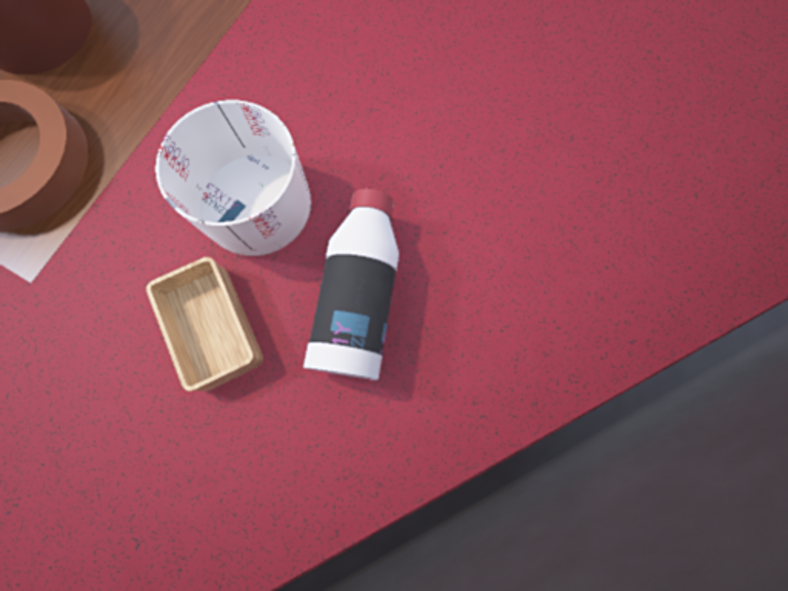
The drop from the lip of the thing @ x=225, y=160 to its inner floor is 6.0 cm.
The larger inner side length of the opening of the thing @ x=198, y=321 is 7.6 cm.
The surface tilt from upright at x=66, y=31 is 2°.
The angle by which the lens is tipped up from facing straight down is 13°.
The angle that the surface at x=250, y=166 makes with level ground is 0°.
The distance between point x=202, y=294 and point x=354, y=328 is 12.8 cm.
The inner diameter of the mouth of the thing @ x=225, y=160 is 8.4 cm.
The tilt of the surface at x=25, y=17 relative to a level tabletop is 89°.
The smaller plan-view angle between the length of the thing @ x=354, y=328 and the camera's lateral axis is 81°.
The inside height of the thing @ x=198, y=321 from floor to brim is 2.3 cm.
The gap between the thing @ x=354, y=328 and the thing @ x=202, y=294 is 3.5 cm.
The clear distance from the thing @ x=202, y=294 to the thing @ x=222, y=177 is 1.3 cm.
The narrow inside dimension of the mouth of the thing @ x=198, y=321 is 4.3 cm.
